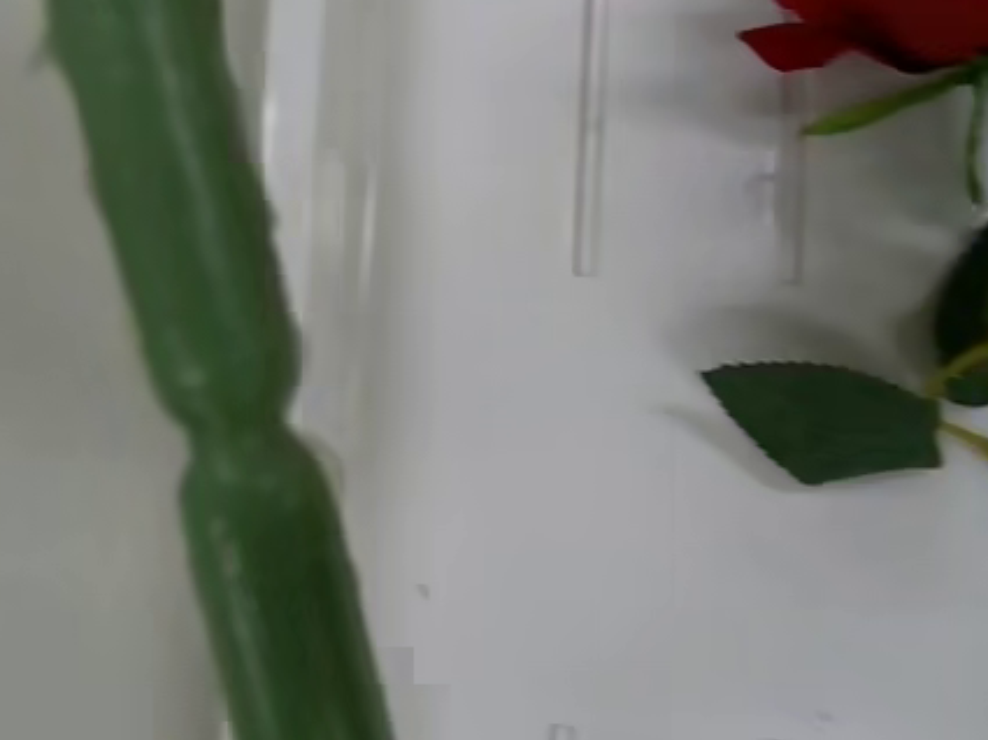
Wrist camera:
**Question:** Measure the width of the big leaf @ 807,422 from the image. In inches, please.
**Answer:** About 1.1 inches across.

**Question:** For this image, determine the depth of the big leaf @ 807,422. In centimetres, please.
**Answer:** That's 19.9 centimetres.

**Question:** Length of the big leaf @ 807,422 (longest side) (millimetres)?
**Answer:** That's around 44 millimetres.

